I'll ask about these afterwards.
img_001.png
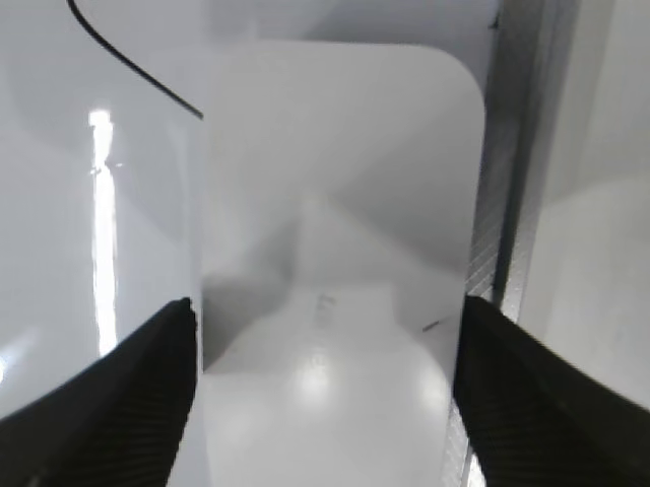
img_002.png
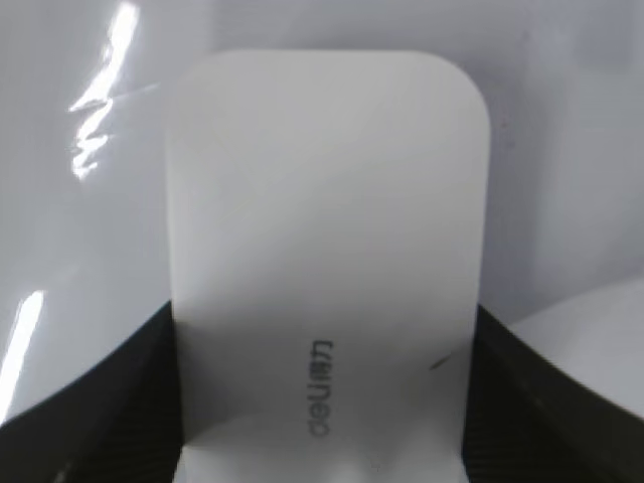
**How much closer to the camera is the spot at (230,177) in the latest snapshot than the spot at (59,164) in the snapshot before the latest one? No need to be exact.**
7 cm.

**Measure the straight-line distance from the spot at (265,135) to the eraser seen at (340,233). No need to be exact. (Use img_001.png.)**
About 3 cm.

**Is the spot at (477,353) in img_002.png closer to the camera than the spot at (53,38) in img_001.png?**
Yes.

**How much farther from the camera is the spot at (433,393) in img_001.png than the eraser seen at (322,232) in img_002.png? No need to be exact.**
2 cm.

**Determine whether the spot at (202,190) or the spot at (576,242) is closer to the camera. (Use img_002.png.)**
The spot at (202,190).

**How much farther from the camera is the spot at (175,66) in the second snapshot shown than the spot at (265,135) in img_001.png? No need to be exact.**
2 cm.

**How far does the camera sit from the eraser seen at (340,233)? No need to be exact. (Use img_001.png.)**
About 11 cm.

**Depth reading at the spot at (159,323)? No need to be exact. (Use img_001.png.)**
About 10 cm.

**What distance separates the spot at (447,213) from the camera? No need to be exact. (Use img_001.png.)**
About 11 cm.

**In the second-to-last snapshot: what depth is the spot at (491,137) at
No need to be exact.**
About 13 cm.

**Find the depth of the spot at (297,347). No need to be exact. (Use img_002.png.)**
About 10 cm.

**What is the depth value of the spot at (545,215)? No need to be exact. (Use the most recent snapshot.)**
About 12 cm.

